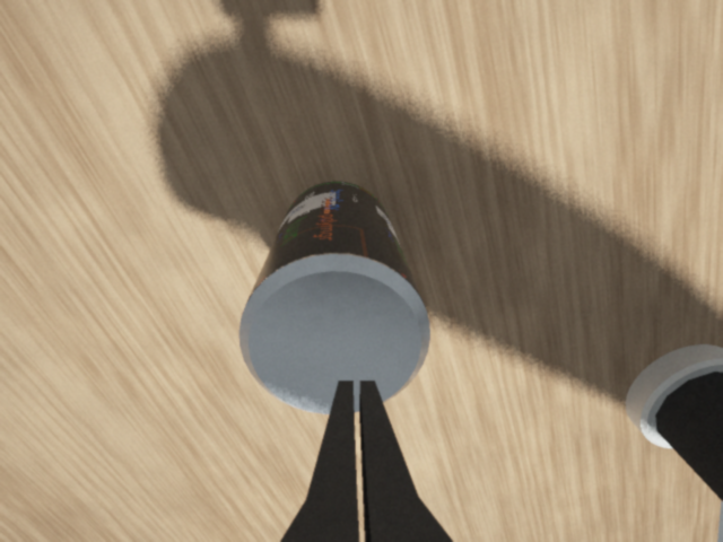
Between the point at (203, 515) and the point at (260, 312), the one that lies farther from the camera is the point at (203, 515).
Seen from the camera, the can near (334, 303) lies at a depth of 0.123 m.
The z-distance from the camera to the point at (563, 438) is 0.327 m.
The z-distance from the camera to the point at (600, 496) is 0.361 m.
